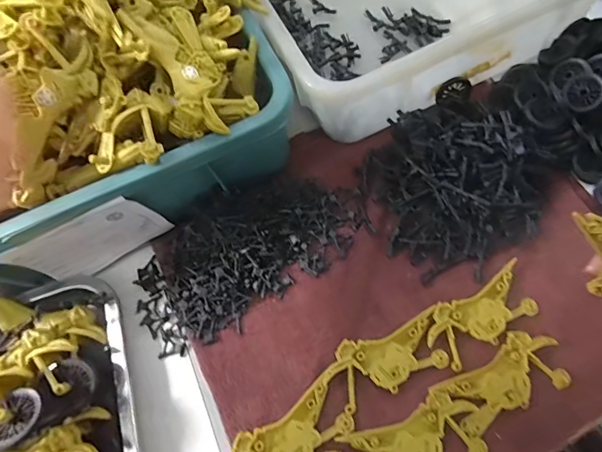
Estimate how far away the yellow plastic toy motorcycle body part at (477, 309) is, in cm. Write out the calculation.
Edges: (426, 338), (512, 277)
Real size ≈ 9.0 cm
Size in pixels = sqrt((512 - 426)^2 + (338 - 277)^2) = 105 px
Focal length ≈ 380 px
Depth = focal length * real size / size in pixels = 380 * 9.0 / 105 = 32.6 cm
